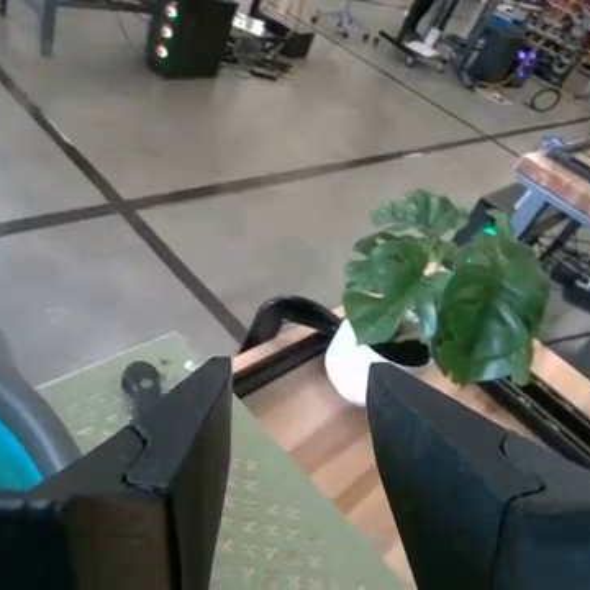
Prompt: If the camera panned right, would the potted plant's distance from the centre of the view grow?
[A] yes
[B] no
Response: B

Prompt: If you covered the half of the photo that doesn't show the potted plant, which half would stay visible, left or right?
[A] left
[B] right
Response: B

